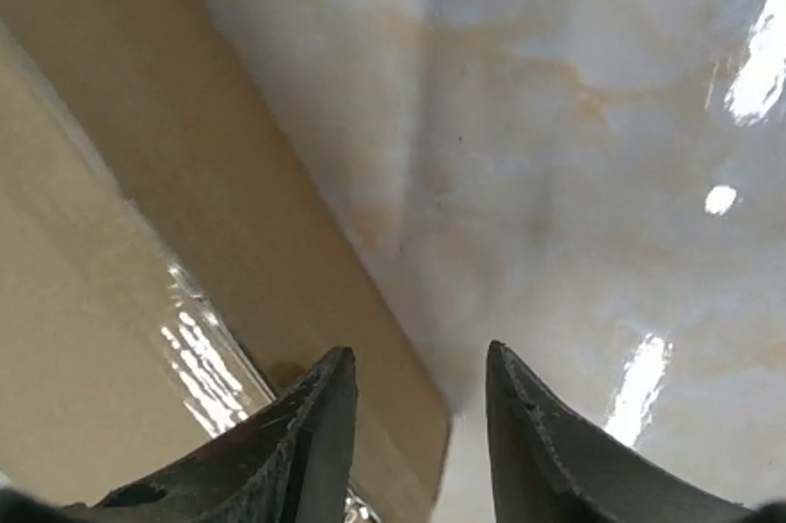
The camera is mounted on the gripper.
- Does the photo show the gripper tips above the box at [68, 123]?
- No.
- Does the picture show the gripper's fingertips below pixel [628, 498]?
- No.
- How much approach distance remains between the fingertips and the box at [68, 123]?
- 0.8 centimeters.
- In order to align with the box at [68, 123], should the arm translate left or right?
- Left.
